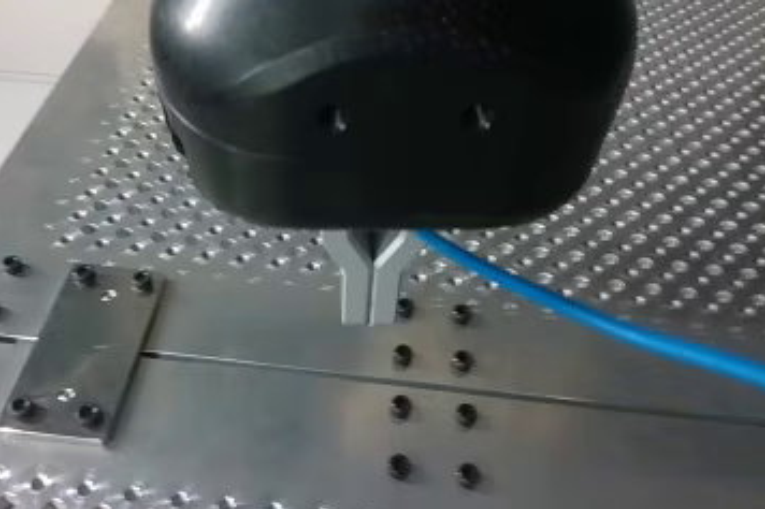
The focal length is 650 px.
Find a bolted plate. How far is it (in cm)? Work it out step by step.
Location: (78, 355)
Opposite edges: (39, 337), (134, 373)
Span in the image = sqrt((134 - 39)^2 + (373 - 337)^2) = 102 px
Physical span: about 5.2 cm
Depth = focal length * physical span / span in the image = 650 * 5.2 / 102 = 33.1 cm
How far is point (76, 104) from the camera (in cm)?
45.6
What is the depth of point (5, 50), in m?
1.56
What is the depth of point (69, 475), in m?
0.28
